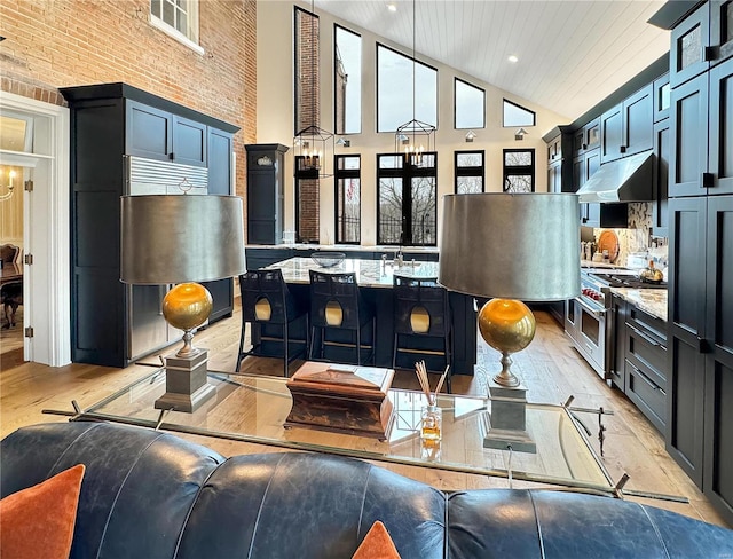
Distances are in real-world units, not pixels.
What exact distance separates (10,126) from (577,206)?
4.66 meters

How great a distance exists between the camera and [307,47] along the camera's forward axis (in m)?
8.06

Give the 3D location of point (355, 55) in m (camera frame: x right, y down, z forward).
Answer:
(-0.20, -4.16, 7.95)

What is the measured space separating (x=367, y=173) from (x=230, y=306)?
3.53 m

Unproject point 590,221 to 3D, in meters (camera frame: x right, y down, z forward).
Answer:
(2.75, -0.71, 5.26)

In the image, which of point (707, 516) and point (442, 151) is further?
point (442, 151)

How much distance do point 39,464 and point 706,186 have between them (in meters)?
2.85

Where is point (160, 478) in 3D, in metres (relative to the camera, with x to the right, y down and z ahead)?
(-0.48, 0.46, 1.00)

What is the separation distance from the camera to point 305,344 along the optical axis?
4.30m

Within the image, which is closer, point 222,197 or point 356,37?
point 222,197

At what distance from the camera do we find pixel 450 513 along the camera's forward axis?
0.92 m

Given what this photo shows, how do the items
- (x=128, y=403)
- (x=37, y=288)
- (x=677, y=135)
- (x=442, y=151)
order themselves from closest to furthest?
(x=128, y=403) → (x=677, y=135) → (x=37, y=288) → (x=442, y=151)

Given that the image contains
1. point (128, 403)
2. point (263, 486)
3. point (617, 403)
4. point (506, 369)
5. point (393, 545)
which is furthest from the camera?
point (617, 403)

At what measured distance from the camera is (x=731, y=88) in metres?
1.94

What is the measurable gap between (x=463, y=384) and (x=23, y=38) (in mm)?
4891

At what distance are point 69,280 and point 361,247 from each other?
4.51 meters

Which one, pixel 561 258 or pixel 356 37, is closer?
pixel 561 258

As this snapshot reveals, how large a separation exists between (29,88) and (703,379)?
17.6ft

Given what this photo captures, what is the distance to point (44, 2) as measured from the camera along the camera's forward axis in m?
3.88

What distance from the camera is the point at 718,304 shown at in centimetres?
201

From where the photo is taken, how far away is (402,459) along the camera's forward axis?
4.58 ft

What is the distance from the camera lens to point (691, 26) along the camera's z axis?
2.26m

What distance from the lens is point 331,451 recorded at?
139 cm
